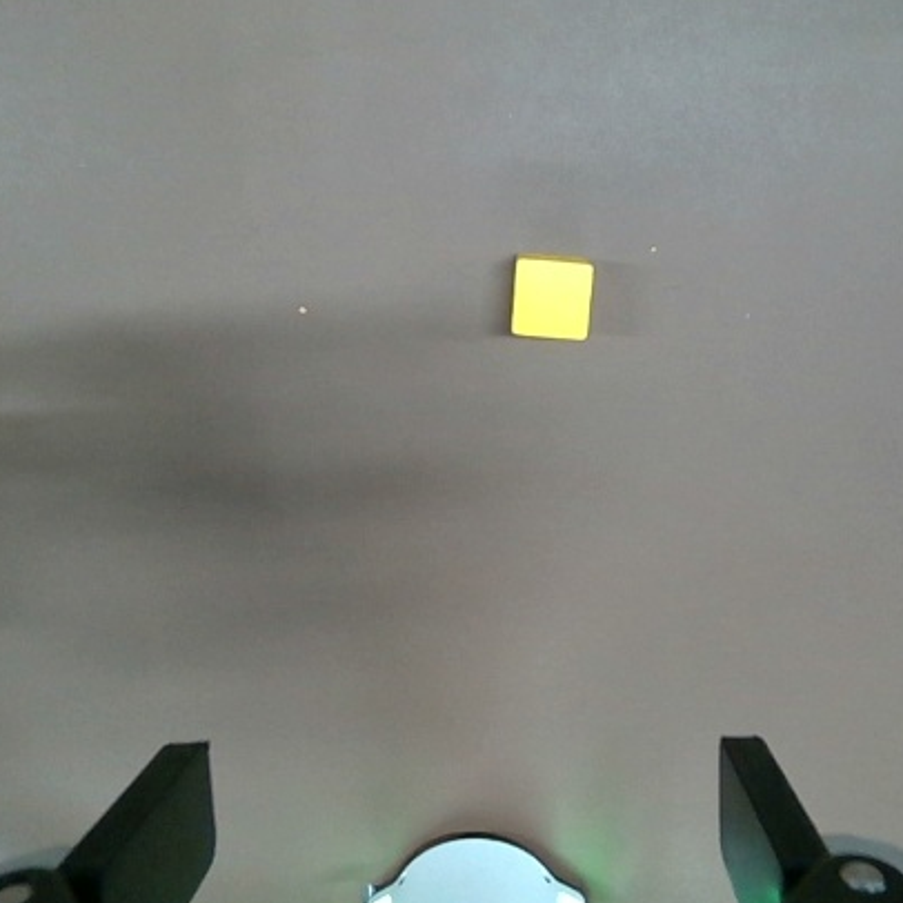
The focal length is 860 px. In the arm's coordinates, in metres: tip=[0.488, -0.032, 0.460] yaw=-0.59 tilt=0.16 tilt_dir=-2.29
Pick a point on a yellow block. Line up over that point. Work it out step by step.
Yellow block: pixel (550, 283)
Spot straight below the gripper: (515, 344)
Error right in the picture ≈ 0.025 m
Error up in the picture ≈ 0.048 m
Picture right, in the arm's axes = (cos(yaw), sin(yaw)) = (cos(-0.59), sin(-0.59)) = (0.831, -0.556)
Picture up, in the arm's axes = (-sin(yaw), cos(yaw)) = (0.556, 0.831)
Move = error right * picture right + error up * picture up = 0.025 * (0.831, -0.556) + 0.048 * (0.556, 0.831) = (0.047, 0.026) m
Target = tip + move = (0.488, -0.032) + (0.047, 0.026) = (0.535, -0.006) m
Length of the move = sqrt(0.047^2 + 0.026^2) = 0.054 m
Lined up already (within 0.02 m)? 0.054 >= 0.02, so no
